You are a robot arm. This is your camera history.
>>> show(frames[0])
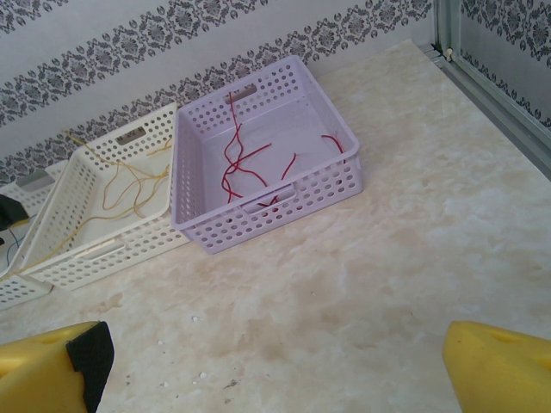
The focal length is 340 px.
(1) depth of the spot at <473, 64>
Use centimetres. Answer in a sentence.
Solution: From the lens, the spot at <473, 64> is about 61.3 centimetres away.
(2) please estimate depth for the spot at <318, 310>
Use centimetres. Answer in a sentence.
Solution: The image puts the spot at <318, 310> at a depth of 37.1 centimetres.
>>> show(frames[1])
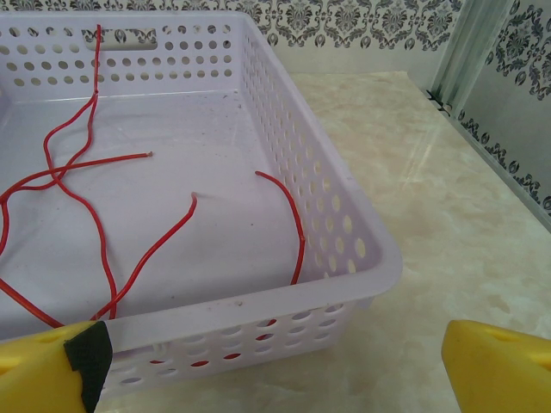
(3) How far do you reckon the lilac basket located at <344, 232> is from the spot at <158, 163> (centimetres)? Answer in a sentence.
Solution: distance from the lilac basket located at <344, 232> to the spot at <158, 163> is roughly 18.9 centimetres
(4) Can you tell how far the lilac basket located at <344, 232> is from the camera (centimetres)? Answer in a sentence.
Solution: In this image, the depth of the lilac basket located at <344, 232> is roughly 16.2 centimetres.
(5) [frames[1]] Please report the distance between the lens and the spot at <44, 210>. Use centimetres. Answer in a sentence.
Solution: The distance between the camera and the spot at <44, 210> comes out to 24.0 centimetres.
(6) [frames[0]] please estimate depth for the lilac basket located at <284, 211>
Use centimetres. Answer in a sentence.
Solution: By my estimate, the lilac basket located at <284, 211> is 44.7 centimetres from the camera.
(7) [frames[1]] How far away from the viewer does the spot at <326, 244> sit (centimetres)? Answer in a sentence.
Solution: In camera coordinates, the spot at <326, 244> has a depth of 18.6 centimetres.
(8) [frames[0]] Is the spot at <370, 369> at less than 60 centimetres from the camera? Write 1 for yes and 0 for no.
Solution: 1
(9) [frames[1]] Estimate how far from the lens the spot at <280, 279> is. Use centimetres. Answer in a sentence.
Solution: The spot at <280, 279> lies at roughly 21.2 centimetres from the camera.
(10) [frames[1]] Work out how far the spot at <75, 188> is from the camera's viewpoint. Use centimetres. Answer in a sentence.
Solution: The distance between the lens and the spot at <75, 188> is 25.8 centimetres.
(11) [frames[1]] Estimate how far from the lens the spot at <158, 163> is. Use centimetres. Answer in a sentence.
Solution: The spot at <158, 163> appears at a camera distance of 28.7 centimetres.
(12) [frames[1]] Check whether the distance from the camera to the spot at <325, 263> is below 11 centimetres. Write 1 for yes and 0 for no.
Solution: 0
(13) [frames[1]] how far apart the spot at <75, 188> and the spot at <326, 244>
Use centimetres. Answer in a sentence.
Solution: The vector from the spot at <75, 188> to the spot at <326, 244> has a length of 19.9 centimetres.
